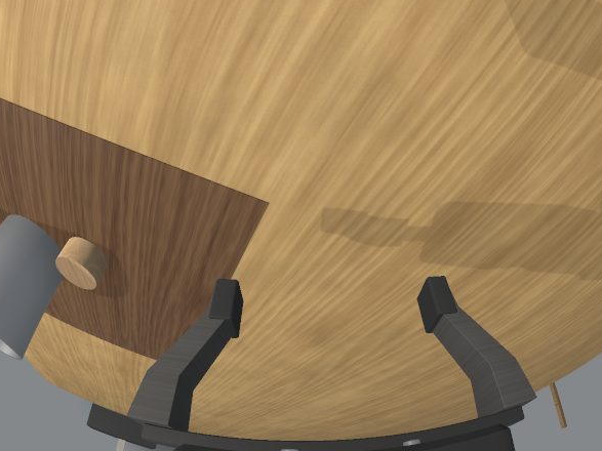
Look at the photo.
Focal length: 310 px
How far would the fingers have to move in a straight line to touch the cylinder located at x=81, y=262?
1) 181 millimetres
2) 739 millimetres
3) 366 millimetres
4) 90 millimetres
1
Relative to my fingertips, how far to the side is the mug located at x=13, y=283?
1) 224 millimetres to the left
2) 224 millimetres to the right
1
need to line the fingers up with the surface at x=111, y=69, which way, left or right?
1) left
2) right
1
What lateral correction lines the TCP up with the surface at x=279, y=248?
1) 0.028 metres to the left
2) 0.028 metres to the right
1
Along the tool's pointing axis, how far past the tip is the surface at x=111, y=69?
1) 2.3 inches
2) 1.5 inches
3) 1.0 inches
1
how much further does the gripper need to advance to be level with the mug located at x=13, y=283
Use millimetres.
6 millimetres
